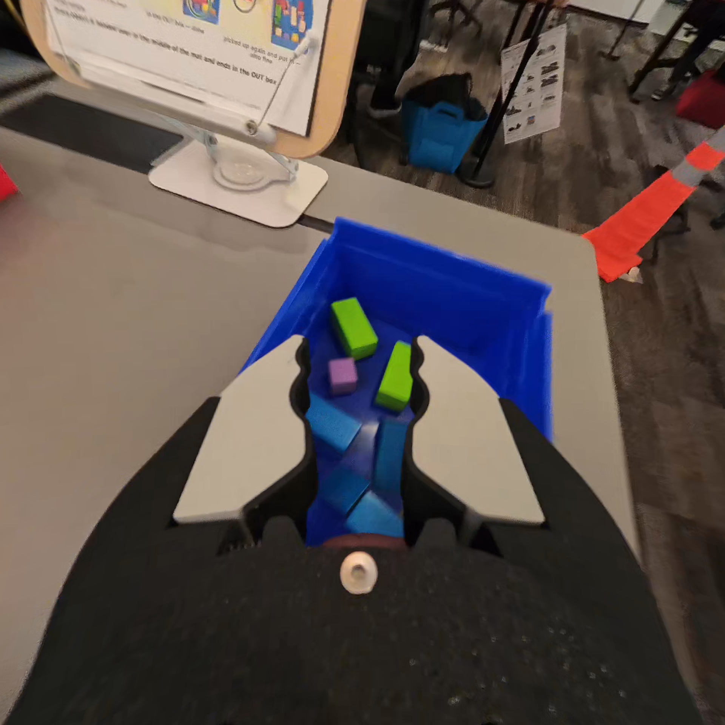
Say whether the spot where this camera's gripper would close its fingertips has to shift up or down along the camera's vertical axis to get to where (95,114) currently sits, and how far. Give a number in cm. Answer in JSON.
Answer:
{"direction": "up", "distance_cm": 39.8}

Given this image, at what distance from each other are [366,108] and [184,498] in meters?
2.618

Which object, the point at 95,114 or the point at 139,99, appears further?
the point at 95,114

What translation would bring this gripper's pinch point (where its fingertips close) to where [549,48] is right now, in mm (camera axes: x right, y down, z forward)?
(929, -1549, 1369)

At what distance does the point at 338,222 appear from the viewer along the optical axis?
0.289 metres

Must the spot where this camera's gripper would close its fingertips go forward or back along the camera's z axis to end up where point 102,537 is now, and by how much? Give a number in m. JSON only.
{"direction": "back", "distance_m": 0.086}

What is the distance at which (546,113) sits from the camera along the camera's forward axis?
170.3cm

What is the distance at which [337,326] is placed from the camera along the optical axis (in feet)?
1.082

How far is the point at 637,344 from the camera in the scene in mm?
1323

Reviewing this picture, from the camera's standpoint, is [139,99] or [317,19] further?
[139,99]

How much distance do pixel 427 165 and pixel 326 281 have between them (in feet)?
6.240

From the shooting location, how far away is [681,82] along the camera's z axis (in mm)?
3117

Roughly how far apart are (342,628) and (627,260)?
2.046 meters

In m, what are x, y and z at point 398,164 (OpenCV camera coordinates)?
(0.211, -1.170, 1.801)

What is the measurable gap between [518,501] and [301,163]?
576mm

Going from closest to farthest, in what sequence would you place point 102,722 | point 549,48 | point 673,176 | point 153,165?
point 102,722 → point 153,165 → point 673,176 → point 549,48

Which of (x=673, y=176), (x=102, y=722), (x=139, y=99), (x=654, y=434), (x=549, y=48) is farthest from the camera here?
(x=549, y=48)

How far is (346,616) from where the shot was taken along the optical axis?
1.76 inches

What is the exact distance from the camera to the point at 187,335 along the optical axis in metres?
0.325

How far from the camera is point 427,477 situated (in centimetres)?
6.9

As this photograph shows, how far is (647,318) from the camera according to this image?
1.414 metres

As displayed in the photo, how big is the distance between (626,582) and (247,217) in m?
0.483

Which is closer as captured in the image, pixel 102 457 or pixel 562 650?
pixel 562 650

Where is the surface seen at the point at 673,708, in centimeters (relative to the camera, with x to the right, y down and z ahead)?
(4.1, 4.6, 4.0)

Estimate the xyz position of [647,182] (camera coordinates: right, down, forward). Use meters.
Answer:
(1.933, -1.218, 2.064)

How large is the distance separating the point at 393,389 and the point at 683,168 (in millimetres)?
1734

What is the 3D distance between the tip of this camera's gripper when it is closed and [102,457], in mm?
262
